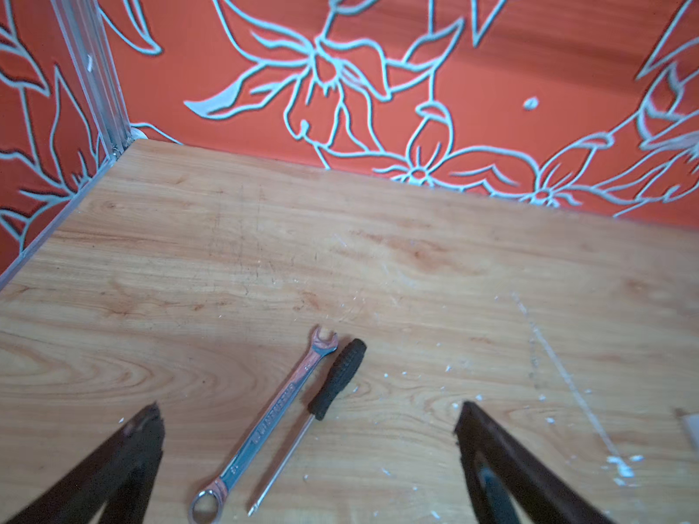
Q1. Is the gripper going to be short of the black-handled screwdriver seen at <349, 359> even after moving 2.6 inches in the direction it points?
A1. yes

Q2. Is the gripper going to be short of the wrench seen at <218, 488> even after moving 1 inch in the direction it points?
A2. yes

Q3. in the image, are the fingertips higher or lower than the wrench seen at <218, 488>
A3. higher

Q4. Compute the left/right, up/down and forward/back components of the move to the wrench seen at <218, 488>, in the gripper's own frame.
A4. left 5.8 centimeters, down 13.5 centimeters and forward 5.0 centimeters

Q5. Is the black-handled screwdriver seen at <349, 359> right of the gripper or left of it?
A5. right

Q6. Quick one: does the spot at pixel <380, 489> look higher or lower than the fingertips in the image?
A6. lower

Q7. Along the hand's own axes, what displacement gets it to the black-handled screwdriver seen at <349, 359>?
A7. right 4.1 centimeters, down 10.8 centimeters and forward 13.1 centimeters

